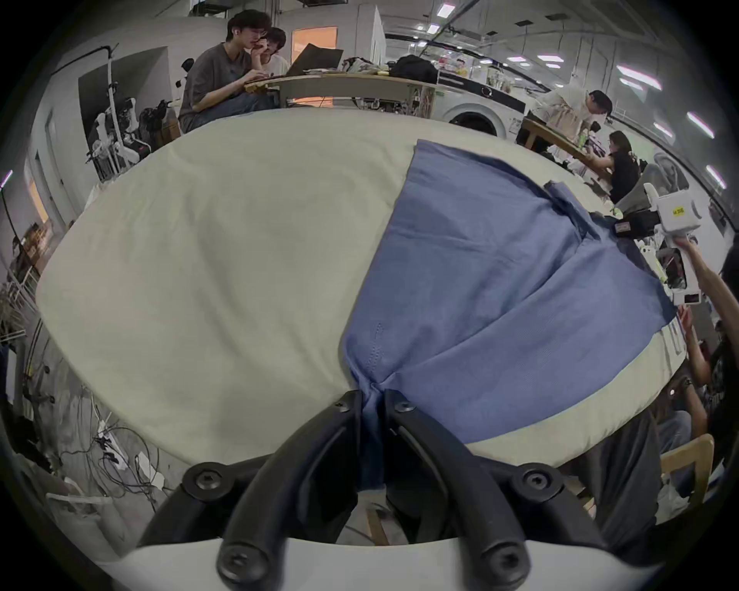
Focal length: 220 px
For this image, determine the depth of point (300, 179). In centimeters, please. Approx. 21.0 cm.
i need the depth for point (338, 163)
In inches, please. Approx. 9.5 in.
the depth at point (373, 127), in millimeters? Approx. 397 mm.
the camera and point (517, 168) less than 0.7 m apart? Yep.
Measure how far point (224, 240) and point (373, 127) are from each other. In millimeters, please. Approx. 429 mm.
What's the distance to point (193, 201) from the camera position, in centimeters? Approx. 18.3 cm.
